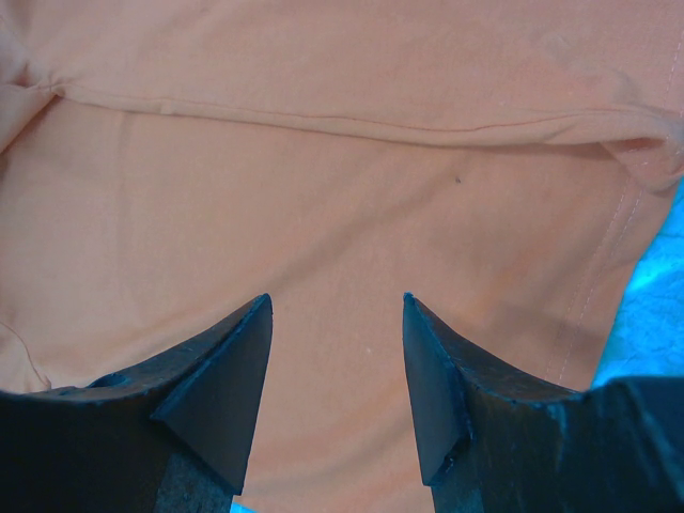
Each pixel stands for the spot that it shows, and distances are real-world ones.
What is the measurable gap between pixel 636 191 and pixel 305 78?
172 mm

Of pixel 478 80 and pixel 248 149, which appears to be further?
pixel 248 149

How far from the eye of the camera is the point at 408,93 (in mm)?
210

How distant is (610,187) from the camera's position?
7.13 inches

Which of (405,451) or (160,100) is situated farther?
(160,100)

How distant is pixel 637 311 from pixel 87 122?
0.359 m

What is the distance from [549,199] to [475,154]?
4.0 centimetres

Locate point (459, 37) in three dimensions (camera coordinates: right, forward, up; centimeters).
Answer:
(5.1, 19.8, 10.3)

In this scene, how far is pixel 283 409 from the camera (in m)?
0.264

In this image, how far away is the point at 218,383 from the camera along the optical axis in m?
0.091

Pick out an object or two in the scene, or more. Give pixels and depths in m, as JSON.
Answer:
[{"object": "t-shirt", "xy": [321, 182], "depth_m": 0.235}]

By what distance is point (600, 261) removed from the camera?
0.610ft

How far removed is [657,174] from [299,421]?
0.228 m

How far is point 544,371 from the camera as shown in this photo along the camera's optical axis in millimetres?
201

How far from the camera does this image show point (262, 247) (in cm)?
25.5

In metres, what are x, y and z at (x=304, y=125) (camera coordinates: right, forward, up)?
(-0.026, 0.235, 0.072)

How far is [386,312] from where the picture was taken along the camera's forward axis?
0.229m

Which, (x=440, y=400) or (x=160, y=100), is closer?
(x=440, y=400)
